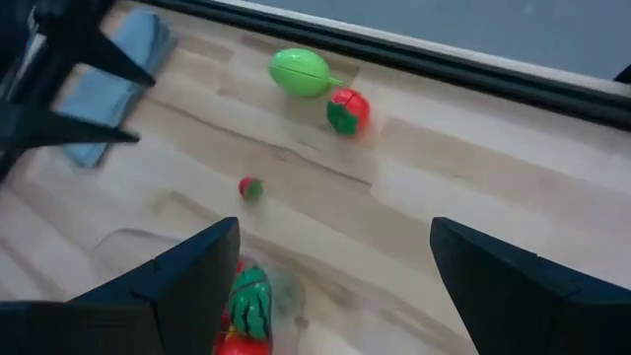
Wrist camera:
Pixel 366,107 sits 320 mm from the camera.
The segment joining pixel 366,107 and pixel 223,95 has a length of 193 mm.
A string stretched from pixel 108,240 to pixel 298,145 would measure 270 mm.
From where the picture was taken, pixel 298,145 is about 359 mm away.
